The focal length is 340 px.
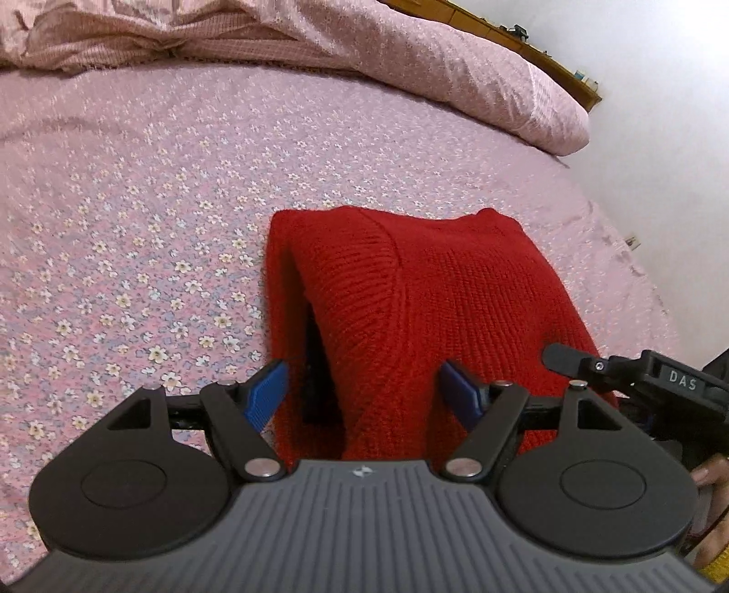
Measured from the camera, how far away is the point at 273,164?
0.33 metres

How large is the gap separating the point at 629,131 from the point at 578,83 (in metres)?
0.43

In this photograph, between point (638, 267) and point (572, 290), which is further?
point (638, 267)

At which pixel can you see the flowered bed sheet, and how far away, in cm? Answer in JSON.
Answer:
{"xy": [136, 273], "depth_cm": 19.9}

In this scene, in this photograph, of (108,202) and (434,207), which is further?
(434,207)

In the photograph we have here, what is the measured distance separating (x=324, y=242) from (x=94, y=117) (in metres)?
0.37

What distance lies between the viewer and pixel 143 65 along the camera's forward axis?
1.257 feet

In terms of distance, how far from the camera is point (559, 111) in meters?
0.73

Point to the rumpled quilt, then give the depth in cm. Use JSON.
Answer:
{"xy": [410, 49], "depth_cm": 53.0}

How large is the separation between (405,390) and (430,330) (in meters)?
0.03

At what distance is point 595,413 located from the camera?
76 millimetres

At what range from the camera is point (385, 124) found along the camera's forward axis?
489mm

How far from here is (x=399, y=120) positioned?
519 mm

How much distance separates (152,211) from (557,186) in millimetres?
748

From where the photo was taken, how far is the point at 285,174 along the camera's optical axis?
326 millimetres

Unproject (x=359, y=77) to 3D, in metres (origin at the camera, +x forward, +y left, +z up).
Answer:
(0.592, 0.009, 0.418)

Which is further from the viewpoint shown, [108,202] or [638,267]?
[638,267]

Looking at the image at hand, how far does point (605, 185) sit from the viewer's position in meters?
1.55

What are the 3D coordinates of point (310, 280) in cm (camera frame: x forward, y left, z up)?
(16.5, 2.6, 0.3)
